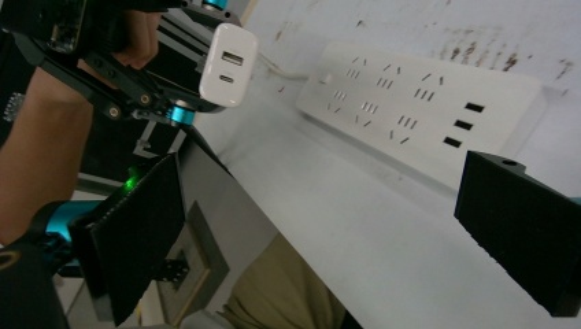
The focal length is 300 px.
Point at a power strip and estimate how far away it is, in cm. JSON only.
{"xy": [426, 108], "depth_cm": 23.1}
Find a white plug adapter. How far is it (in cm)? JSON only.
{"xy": [233, 51], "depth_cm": 17.7}
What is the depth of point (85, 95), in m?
0.187
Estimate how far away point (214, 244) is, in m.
1.625
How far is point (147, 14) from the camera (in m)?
0.229
